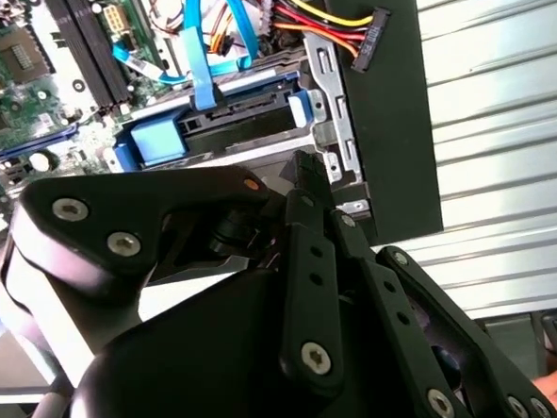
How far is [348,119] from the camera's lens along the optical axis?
182mm

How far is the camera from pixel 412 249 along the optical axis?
0.417m

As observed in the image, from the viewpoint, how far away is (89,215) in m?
0.077

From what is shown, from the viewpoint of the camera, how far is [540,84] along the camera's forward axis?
32.2cm

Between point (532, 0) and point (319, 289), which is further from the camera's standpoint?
point (532, 0)

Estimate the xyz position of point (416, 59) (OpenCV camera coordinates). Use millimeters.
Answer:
(60, -65, 162)

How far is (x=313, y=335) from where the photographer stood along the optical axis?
0.070 m

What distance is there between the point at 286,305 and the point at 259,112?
14.6 centimetres

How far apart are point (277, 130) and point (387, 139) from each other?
0.059 metres

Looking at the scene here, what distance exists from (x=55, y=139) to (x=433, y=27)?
0.363 metres

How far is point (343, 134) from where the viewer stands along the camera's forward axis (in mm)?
187

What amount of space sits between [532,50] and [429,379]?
345 mm

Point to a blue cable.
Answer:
(198, 59)

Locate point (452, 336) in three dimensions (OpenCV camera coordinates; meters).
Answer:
(0.047, 0.034, 0.100)

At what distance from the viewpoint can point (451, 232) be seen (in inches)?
15.83

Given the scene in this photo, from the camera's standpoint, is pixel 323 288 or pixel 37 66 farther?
pixel 37 66

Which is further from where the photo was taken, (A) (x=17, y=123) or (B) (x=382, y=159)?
(A) (x=17, y=123)

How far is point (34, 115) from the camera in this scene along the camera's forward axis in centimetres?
36.0
